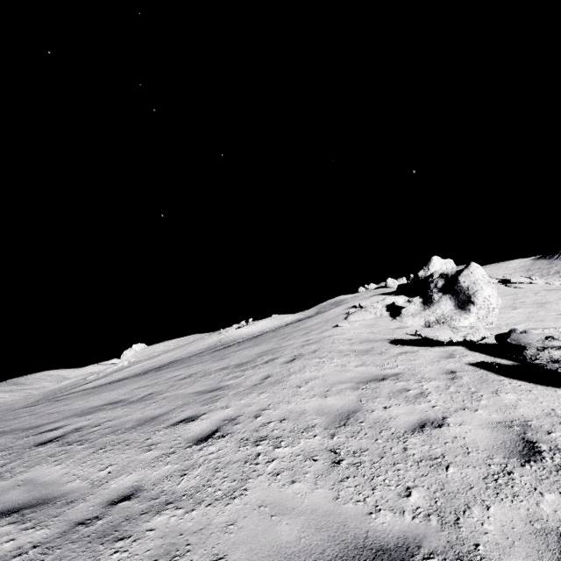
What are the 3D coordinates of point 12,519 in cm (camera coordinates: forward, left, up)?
(321, 307, -274)

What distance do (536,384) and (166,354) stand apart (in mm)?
48317

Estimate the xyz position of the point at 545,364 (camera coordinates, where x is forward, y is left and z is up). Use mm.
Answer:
(4625, -4372, -1380)

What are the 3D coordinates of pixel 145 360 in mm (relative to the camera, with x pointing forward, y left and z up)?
(48688, 23507, -13922)

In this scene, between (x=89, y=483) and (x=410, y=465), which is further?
(x=89, y=483)

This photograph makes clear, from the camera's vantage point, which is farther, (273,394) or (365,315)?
(365,315)

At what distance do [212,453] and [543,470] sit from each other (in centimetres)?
372

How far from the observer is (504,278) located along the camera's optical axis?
774 inches

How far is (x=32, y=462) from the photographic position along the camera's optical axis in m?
4.94

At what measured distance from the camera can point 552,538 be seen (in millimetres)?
1980

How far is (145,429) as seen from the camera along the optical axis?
5.38 m

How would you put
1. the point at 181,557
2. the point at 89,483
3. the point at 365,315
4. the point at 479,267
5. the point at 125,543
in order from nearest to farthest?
the point at 181,557, the point at 125,543, the point at 89,483, the point at 479,267, the point at 365,315

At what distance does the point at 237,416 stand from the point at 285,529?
2.72m

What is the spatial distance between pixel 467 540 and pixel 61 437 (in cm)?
738

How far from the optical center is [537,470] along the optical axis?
104 inches

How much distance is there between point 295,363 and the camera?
7926 mm

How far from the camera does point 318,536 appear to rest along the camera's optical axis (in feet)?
7.55

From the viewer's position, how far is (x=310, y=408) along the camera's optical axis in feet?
15.8

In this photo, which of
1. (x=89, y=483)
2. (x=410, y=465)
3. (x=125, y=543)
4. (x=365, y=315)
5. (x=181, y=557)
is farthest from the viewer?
(x=365, y=315)

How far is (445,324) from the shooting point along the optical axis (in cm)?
1055

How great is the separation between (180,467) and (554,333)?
7.92 m

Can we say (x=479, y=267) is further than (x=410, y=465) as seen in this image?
Yes

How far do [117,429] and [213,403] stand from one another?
1.99m
